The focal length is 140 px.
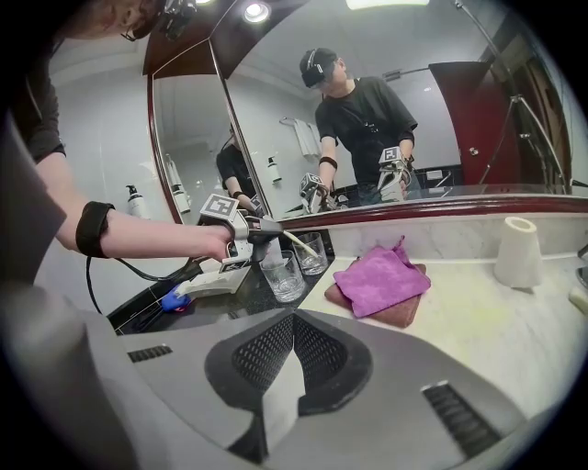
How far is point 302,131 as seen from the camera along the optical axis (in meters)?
1.108

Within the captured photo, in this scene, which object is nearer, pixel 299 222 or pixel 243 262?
pixel 243 262

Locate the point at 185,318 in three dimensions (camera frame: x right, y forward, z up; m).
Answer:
(-0.334, 0.318, -0.239)

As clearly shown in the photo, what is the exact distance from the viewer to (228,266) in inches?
9.56

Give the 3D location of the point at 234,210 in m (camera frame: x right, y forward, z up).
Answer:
(-0.125, 0.267, 0.058)

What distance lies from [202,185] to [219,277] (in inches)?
64.79

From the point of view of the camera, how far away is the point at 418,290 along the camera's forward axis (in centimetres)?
16.9

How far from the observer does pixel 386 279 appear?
21.7cm

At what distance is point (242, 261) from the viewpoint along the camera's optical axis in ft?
0.817

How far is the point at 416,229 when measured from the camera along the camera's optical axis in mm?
228

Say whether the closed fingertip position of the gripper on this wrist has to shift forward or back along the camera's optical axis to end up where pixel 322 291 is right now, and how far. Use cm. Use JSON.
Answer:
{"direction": "forward", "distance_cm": 17.9}

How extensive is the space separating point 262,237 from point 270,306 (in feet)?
0.522

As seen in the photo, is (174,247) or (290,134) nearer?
(174,247)

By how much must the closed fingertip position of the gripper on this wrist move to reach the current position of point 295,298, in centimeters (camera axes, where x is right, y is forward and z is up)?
(0.6, 17.9, -7.7)

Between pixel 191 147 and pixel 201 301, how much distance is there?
194.9 centimetres

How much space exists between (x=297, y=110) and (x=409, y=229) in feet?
5.316

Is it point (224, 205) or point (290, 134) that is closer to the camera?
point (224, 205)

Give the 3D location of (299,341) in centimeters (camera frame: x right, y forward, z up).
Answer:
(0.3, 8.9, -7.6)

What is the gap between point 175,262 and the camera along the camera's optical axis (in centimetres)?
47.7

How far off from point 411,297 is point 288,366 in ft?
0.697

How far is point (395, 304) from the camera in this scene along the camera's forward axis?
0.172 m

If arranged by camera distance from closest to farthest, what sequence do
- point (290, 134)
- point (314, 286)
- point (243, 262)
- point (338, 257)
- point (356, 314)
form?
point (356, 314)
point (243, 262)
point (314, 286)
point (338, 257)
point (290, 134)

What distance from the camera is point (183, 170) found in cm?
129.6

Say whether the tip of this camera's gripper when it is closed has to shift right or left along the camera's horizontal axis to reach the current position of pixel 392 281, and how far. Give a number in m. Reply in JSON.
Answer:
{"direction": "right", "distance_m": 0.177}

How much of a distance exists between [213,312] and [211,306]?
38 mm

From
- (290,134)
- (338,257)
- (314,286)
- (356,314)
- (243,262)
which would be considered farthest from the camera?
(290,134)

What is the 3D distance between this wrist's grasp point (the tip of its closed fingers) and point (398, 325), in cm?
17.5
